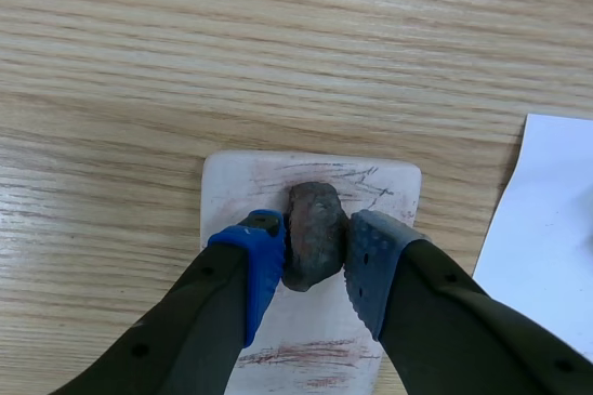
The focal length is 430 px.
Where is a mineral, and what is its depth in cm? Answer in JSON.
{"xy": [313, 227], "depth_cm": 13.1}
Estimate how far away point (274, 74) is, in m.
0.11
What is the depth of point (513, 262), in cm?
13.8
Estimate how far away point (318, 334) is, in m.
0.14
